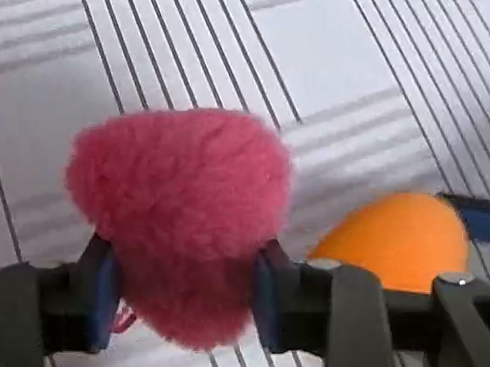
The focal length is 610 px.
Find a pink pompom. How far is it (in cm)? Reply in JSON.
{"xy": [185, 194], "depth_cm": 14.1}
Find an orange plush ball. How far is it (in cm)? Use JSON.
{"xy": [408, 239], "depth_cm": 17.2}
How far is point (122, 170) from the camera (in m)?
0.146
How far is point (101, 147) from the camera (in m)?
0.152
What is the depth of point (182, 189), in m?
0.141
